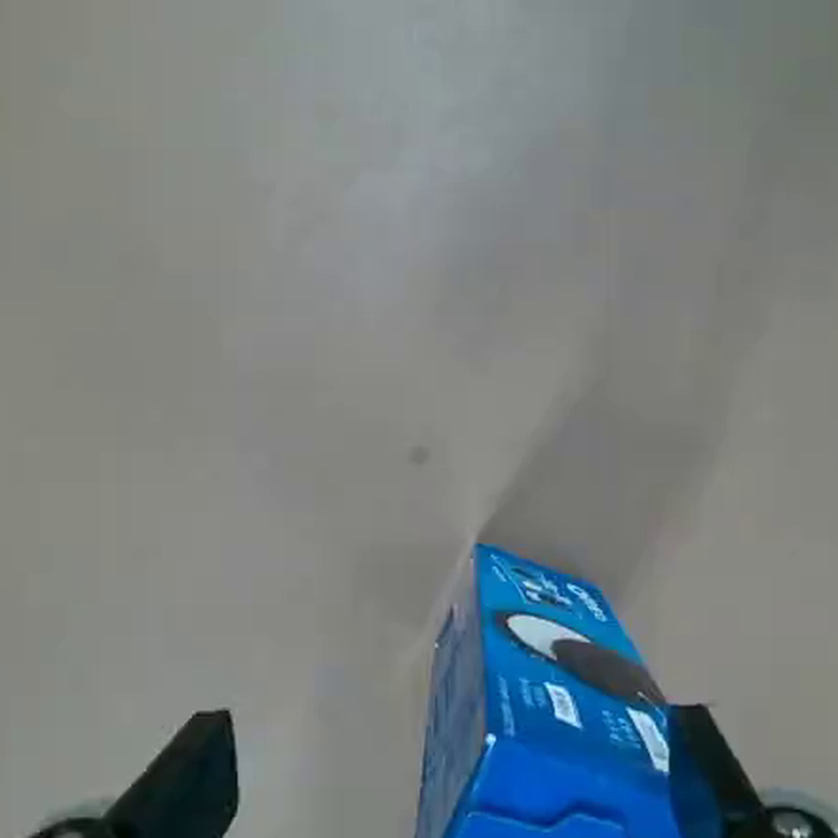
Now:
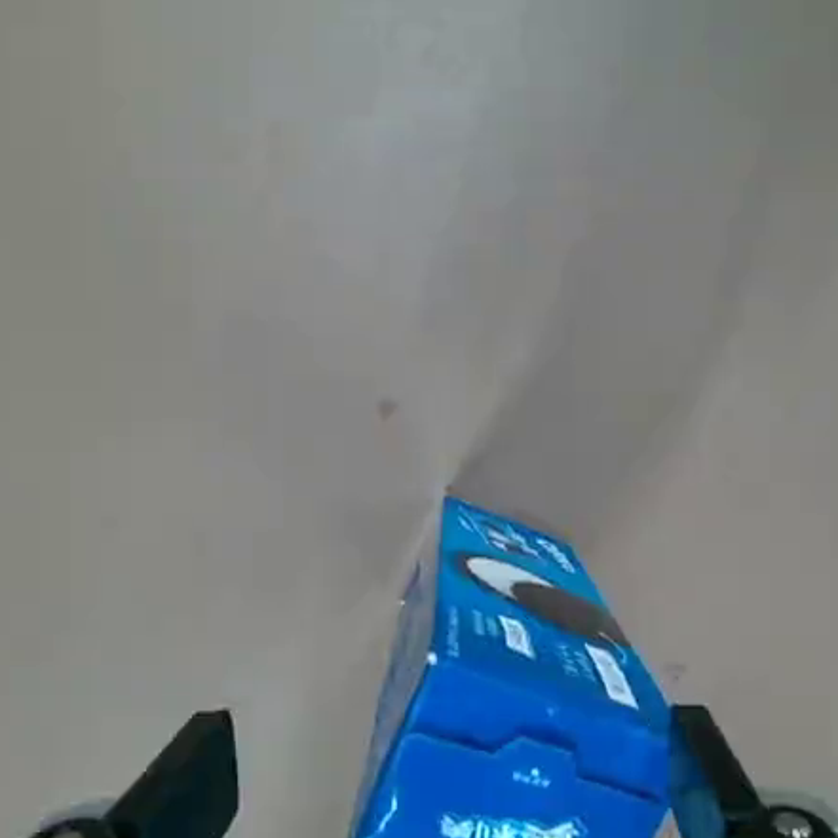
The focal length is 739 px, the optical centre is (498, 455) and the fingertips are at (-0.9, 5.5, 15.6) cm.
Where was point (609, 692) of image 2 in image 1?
[653, 760]
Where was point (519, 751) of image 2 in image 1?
[574, 826]
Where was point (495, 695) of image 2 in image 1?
[549, 772]
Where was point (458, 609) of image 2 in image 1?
[506, 678]
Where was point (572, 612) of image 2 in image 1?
[612, 673]
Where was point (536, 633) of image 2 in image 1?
[581, 699]
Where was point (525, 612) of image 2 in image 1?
[566, 674]
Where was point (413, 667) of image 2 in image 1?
[465, 735]
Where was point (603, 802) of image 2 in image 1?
out of view
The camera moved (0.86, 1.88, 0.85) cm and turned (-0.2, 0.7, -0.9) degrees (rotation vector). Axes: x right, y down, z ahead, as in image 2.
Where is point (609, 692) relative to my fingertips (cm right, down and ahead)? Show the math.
Same point in image 1: (653, 760)
Lens distortion: small
Corrected for the turn = (653, 760) rotated by (0.2, -0.7, 0.9) degrees = (639, 759)
Shift in y = 759 - 692 = 67 px
Pixels from centre = 759 - 455 = 304 px
Depth = (focal length * move down - pixels from centre * move ahead) / shift = (739 * 1.88 - 304 * 0.85) / 67 = (1389.32 - 258.4) / 67 = 1130.92 / 67 = 16.9 cm
Right of the camera = (x - centre x) * depth / focal length = (609 - 498) * 16.9 / 739 = 2.5 cm
Down from the camera = (y - centre y) * depth / focal length = (692 - 455) * 16.9 / 739 = 5.4 cm
From the fingertips = (right, down, depth) - fingertips = (2.5, 5.4, 16.9) - (-0.9, 5.5, 15.6) = (3.4, -0.1, 1.3) cm
Would closing now pinch that exact spot? maybe
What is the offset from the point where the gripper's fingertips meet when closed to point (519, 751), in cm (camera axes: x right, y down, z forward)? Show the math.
Same point in image 1: (574, 826)
Lens distortion: small
Corrected for the turn = (574, 826) rotated by (0.2, -0.7, 0.9) degrees = (559, 823)
Shift in y = 823 - 751 = 72 px
Pixels from centre = 823 - 455 = 368 px
Depth = (focal length * move down - pixels from centre * move ahead) / shift = (739 * 1.88 - 368 * 0.85) / 72 = (1389.32 - 312.8) / 72 = 1076.52 / 72 = 15.0 cm
Right of the camera = (x - centre x) * depth / focal length = (519 - 498) * 15.0 / 739 = 0.4 cm
Down from the camera = (y - centre y) * depth / focal length = (751 - 455) * 15.0 / 739 = 6.0 cm
From the fingertips = (right, down, depth) - fingertips = (0.4, 6.0, 15.0) - (-0.9, 5.5, 15.6) = (1.3, 0.5, -0.6) cm
Would closing now pinch that exact spot? yes
